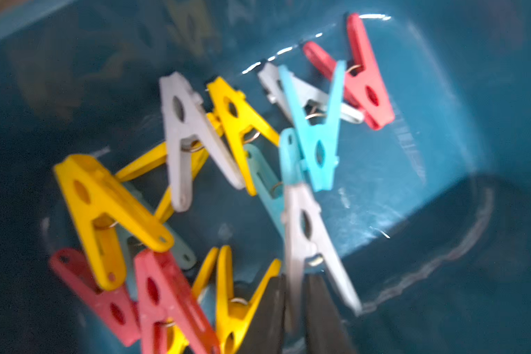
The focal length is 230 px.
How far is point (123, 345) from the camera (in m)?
0.119
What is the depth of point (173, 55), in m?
0.096
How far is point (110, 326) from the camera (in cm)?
11.0
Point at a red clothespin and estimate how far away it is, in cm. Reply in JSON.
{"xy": [366, 95], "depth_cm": 12.1}
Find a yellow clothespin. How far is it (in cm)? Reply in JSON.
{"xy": [239, 118], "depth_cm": 11.4}
